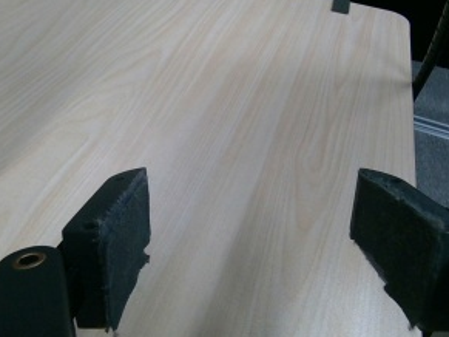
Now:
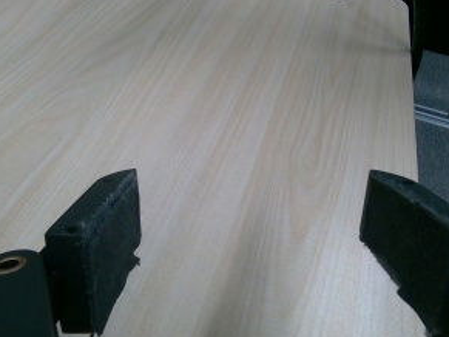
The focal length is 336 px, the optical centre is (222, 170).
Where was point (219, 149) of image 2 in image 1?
[231, 150]
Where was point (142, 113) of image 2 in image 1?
[161, 117]
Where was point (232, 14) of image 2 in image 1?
[243, 28]
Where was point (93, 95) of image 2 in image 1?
[115, 99]
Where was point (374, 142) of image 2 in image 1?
[375, 147]
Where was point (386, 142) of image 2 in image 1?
[386, 147]
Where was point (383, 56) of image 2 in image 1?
[385, 68]
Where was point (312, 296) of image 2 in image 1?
[316, 281]
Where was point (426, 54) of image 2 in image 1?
[432, 68]
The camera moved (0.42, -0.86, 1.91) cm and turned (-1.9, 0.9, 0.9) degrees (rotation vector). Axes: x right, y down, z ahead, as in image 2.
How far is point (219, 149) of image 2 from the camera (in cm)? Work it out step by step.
Same point in image 1: (231, 150)
Lens distortion: small
Corrected for the turn = (231, 150) rotated by (1.9, -0.9, -0.9) degrees = (225, 139)
Shift in y = 139 - 149 = -10 px
Pixels from centre = 139 - 170 = -31 px
Depth = (focal length · move down - pixels from centre · move ahead) / shift = (336 · (-0.86) - (-31) · 1.91) / (-10) = (-288.96 - (-59.21)) / (-10) = -229.75 / (-10) = 23.0 cm
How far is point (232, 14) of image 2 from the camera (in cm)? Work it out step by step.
Same point in image 1: (243, 28)
Lens distortion: small
Corrected for the turn = (243, 28) rotated by (1.9, -0.9, -0.9) degrees = (236, 15)
Shift in x = 236 - 232 = 4 px, too small to triangulate
Depth by eye ≈ 33.7 cm
